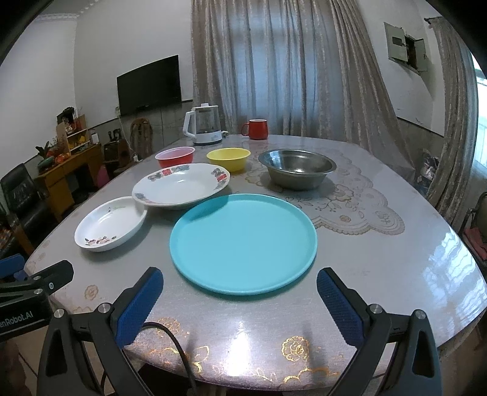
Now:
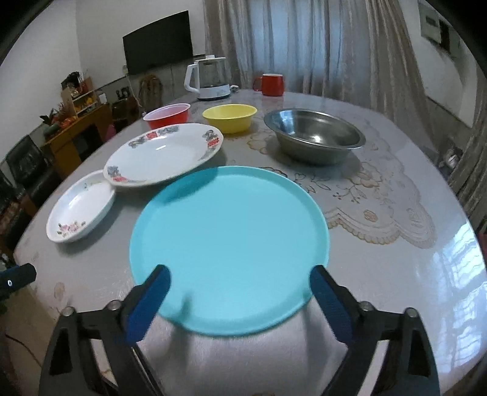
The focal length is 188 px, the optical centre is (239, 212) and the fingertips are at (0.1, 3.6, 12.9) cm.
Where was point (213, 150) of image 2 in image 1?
[224, 182]
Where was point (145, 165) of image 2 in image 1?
[168, 193]
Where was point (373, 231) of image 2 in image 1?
[348, 227]
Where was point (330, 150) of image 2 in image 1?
[311, 177]
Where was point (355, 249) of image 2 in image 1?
[335, 239]
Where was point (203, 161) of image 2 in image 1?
[217, 190]
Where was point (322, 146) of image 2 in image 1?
[305, 174]
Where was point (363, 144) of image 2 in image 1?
[334, 169]
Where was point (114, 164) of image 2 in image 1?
[140, 192]
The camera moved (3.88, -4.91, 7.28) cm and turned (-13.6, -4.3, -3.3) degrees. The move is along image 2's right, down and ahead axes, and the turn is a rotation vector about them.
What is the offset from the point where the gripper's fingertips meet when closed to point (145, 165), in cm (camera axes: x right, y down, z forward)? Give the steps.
Same point in image 1: (168, 193)
Lens distortion: too large to triangulate
Depth ≈ 28.9 cm
Right of the camera ≈ -16.2 cm
Down from the camera ≈ -8.2 cm
From the fingertips = (right, down, depth) - fingertips = (-16.2, -8.2, 28.9) - (0.1, 3.6, 12.9) = (-16.3, -11.8, 16.0) cm
Is that point where the fingertips would close? no
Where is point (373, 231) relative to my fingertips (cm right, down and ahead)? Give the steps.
Same point in image 1: (348, 227)
Lens distortion: large, but it mostly cancels out here
Without the rotation = (348, 227) rotated by (13.6, 4.3, 3.3) degrees = (369, 189)
Parallax in y = 189 - 231 = -42 px
Pixels from centre = 189 - 212 = -23 px
Depth = (focal length · move down - pixels from centre · move ahead) / parallax = (188 · (-4.91) - (-23) · 7.28) / (-42) = (-923.08 - (-167.44)) / (-42) = -755.64 / (-42) = 18.0 cm
Right of the camera ≈ 15.8 cm
Down from the camera ≈ 2.2 cm
From the fingertips = (right, down, depth) - fingertips = (15.8, 2.2, 18.0) - (0.1, 3.6, 12.9) = (15.7, -1.4, 5.1) cm
Is that point where the fingertips would close? no
